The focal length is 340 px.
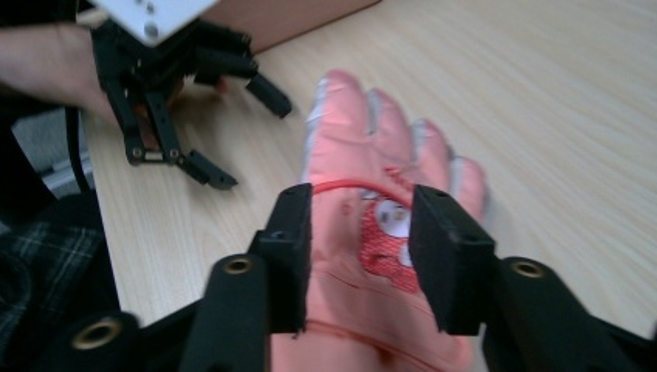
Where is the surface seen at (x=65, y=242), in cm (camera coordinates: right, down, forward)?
(-25.6, 5.4, 32.7)

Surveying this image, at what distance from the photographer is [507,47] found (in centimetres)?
31.2

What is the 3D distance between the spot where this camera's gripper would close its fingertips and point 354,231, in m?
0.059

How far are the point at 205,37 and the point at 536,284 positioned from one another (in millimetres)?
264

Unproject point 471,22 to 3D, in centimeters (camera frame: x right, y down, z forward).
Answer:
(14.6, -16.6, 33.7)

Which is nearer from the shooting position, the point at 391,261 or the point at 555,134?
the point at 391,261

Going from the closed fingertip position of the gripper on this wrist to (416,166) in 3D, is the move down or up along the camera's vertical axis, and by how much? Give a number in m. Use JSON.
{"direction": "up", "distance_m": 0.020}

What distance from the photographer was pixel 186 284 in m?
0.230

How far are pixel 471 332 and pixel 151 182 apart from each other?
275 mm

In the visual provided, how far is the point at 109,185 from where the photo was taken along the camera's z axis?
28.5 centimetres

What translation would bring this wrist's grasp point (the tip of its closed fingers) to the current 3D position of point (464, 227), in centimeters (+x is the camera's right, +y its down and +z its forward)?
(2.2, 0.1, -3.6)

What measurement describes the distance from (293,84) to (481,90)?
6.61 inches

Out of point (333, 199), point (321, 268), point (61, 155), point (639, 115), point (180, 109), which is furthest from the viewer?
point (61, 155)

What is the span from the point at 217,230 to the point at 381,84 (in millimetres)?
190

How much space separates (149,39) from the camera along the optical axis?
186 millimetres

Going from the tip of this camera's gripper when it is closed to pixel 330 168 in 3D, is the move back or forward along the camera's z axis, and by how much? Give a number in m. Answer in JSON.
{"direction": "forward", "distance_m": 0.070}

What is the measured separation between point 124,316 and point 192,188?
22.6 centimetres

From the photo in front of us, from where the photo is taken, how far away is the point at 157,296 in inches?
8.96

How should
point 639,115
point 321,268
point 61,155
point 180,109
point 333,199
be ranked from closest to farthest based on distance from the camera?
1. point 321,268
2. point 333,199
3. point 639,115
4. point 180,109
5. point 61,155

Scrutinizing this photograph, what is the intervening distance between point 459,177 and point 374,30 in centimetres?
21.4

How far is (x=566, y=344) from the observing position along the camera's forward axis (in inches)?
1.95

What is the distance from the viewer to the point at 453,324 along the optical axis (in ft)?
0.249

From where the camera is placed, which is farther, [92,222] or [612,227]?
[92,222]

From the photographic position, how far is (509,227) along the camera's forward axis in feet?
0.730

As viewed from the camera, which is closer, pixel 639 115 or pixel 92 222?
pixel 639 115

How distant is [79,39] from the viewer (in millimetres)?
235

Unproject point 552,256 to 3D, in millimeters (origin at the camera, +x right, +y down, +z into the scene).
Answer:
(142, 44, 210)
